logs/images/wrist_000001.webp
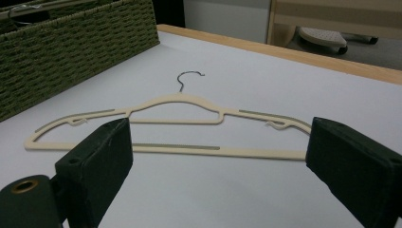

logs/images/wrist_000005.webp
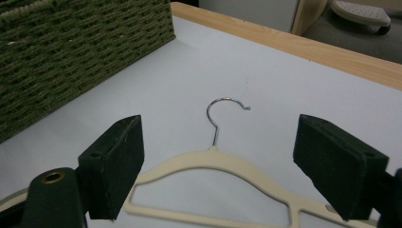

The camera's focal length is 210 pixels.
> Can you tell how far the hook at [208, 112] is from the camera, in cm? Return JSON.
{"value_cm": 25.2}
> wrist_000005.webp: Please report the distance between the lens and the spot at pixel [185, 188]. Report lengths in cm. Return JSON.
{"value_cm": 19.4}
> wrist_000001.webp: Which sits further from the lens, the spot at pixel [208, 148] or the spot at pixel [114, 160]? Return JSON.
{"value": "spot at pixel [208, 148]"}
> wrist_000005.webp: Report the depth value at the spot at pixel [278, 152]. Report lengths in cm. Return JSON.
{"value_cm": 21.0}
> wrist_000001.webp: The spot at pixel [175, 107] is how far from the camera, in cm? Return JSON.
{"value_cm": 33.1}
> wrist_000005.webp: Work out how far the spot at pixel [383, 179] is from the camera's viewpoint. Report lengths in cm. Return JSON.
{"value_cm": 6.6}
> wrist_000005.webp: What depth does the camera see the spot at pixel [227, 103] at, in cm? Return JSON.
{"value_cm": 26.1}
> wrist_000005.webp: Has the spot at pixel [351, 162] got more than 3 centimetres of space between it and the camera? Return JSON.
{"value": true}
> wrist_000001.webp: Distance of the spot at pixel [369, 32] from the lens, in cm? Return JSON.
{"value_cm": 112.7}
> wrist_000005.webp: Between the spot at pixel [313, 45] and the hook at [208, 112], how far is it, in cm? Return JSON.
{"value_cm": 25.1}
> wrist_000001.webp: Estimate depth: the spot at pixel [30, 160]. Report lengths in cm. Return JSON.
{"value_cm": 27.1}
